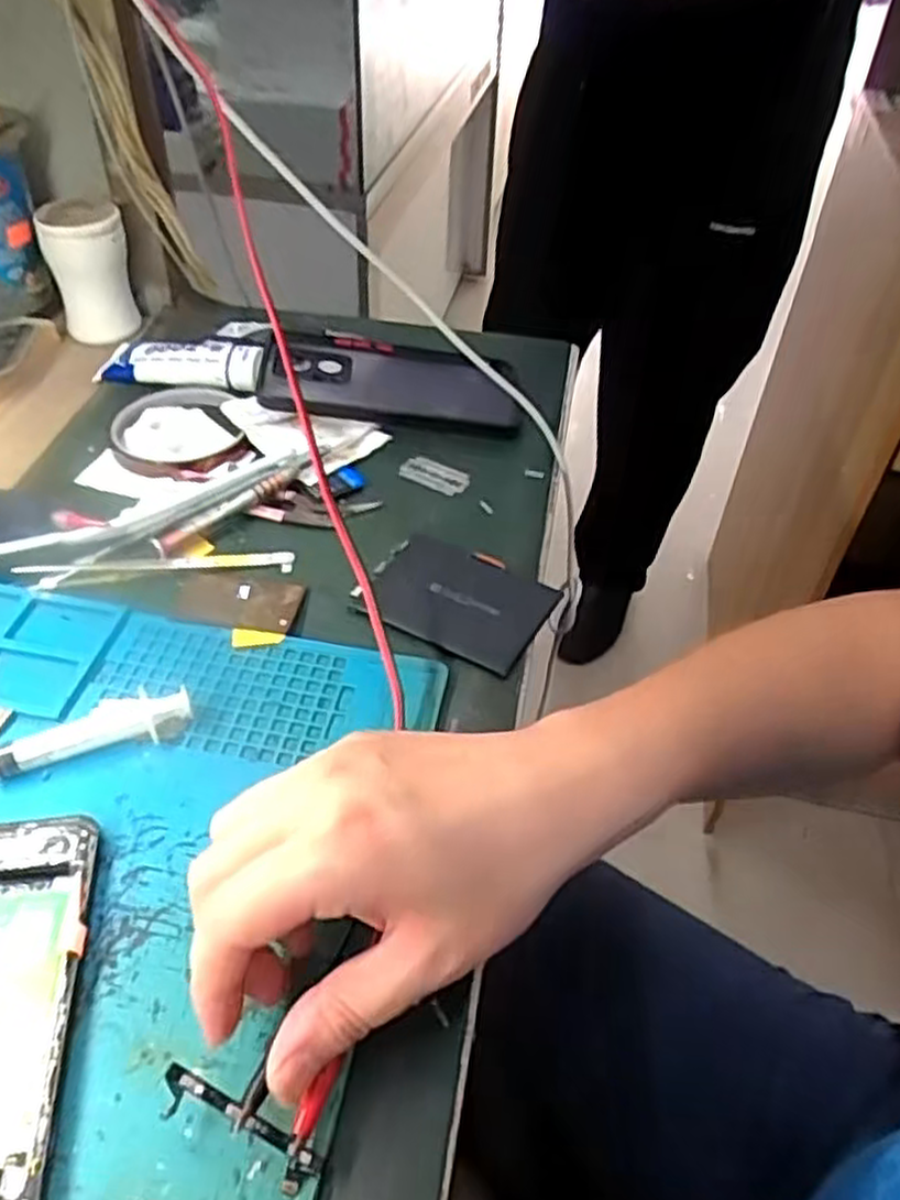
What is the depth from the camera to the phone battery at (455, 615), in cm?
42.5
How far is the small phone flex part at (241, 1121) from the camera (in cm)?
25.0
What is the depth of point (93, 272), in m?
0.567
